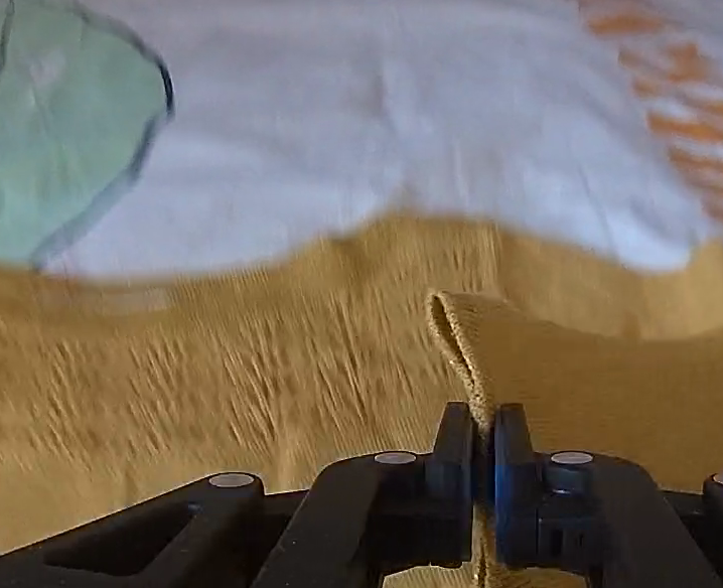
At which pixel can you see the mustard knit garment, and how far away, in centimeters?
(112, 385), 23.5 centimeters

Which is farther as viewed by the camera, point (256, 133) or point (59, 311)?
point (256, 133)

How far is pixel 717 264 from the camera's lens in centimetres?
29.7

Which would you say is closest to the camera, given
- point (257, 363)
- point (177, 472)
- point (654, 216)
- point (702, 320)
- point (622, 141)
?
point (177, 472)

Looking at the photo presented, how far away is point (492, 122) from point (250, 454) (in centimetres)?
22.4

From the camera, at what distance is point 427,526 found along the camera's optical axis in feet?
0.341

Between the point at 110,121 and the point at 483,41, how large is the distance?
22.4 centimetres

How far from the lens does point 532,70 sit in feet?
1.346

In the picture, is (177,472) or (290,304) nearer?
(177,472)

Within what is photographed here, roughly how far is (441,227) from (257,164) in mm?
86

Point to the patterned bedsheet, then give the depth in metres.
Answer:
(333, 3), 0.440 metres

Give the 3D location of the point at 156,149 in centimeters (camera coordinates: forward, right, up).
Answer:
(32.5, -9.4, 6.3)

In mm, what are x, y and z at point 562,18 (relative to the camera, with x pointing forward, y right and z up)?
(467, 132, 186)

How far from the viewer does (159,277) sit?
27.1 cm

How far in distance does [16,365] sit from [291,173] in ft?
0.473

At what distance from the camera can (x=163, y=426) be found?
227 mm

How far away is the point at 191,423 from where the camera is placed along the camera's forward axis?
22.9 centimetres

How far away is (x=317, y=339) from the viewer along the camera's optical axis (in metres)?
0.256

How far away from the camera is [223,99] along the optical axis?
14.13 inches
